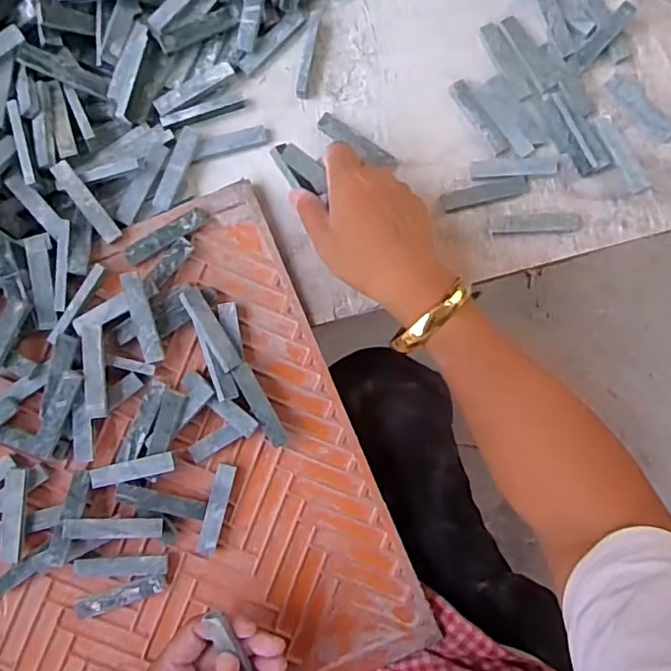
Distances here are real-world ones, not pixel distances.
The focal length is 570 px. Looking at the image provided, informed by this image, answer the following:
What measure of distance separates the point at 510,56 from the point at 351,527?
369 mm

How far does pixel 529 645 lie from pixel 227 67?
19.19 inches

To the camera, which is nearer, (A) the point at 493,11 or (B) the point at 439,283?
(B) the point at 439,283

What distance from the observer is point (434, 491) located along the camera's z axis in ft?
1.485

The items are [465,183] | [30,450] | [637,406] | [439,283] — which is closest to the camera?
[439,283]

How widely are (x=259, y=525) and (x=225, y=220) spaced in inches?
8.76

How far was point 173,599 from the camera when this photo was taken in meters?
0.403

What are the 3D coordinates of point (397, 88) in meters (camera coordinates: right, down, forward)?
(0.047, -0.188, 0.437)

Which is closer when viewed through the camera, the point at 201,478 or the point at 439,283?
the point at 439,283

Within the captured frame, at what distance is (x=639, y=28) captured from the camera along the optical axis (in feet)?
1.428

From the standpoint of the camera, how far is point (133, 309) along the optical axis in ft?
1.285

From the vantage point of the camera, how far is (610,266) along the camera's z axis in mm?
869

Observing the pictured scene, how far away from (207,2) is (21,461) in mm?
357

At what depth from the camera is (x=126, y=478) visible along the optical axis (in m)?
0.388

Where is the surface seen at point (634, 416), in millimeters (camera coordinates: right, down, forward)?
(451, 122, 867)

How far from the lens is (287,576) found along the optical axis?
40.9cm

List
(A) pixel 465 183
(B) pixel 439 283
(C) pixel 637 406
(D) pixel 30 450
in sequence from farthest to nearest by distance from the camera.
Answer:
1. (C) pixel 637 406
2. (A) pixel 465 183
3. (D) pixel 30 450
4. (B) pixel 439 283

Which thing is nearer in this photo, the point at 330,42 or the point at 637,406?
the point at 330,42

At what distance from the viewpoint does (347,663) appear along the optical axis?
0.408 metres

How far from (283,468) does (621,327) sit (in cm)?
66.5

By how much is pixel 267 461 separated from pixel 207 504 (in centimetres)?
5.0

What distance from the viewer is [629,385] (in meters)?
0.869

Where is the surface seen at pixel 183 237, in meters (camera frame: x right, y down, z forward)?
(-0.109, -0.070, 0.411)
